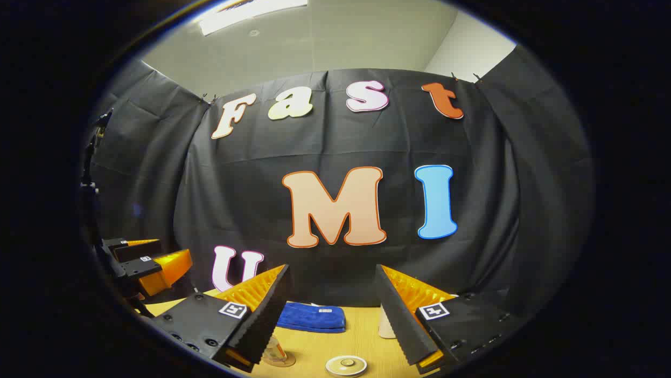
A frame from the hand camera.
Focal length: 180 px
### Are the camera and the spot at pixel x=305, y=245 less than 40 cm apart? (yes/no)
no

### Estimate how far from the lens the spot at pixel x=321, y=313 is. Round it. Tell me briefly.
Close to 52 cm.

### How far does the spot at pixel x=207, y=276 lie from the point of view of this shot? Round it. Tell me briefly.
Depth: 66 cm.

